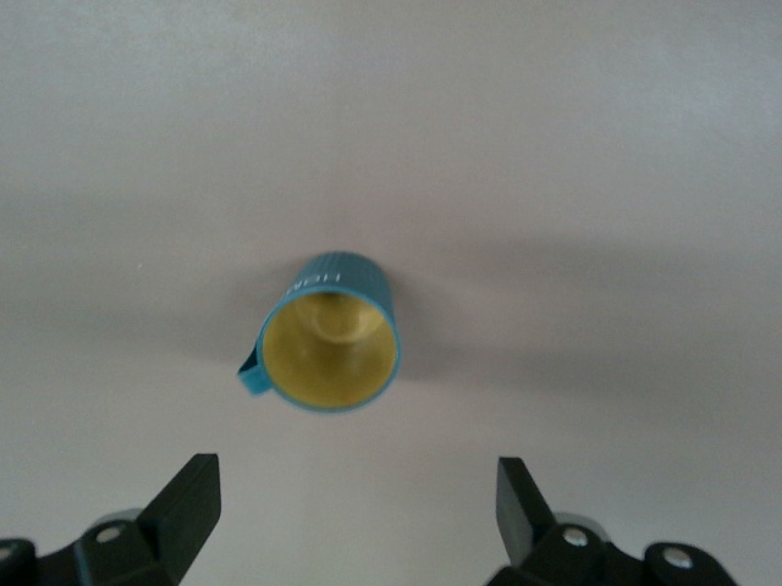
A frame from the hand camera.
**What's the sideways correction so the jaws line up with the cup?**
3.8 centimetres to the left

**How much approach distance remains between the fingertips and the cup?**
19.5 centimetres

